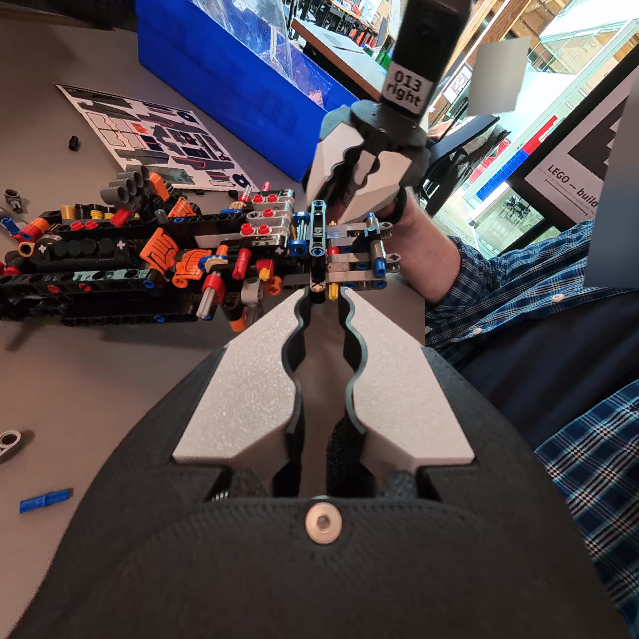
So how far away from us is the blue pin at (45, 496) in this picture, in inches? 5.2in
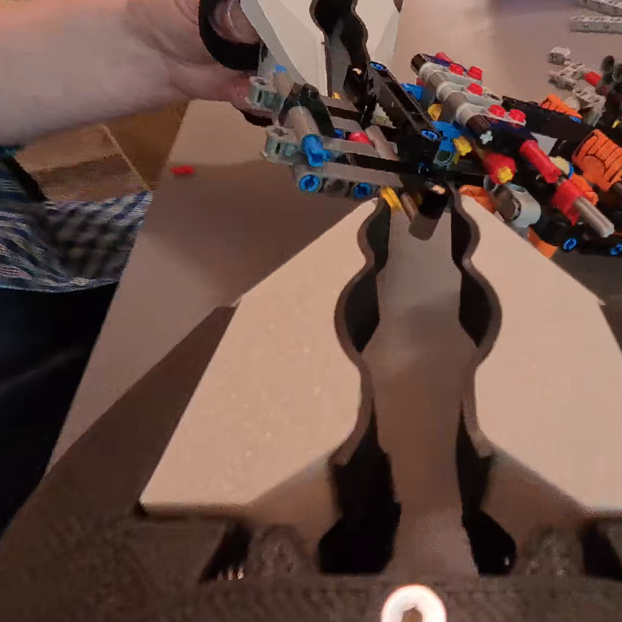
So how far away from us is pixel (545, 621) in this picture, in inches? 1.9in
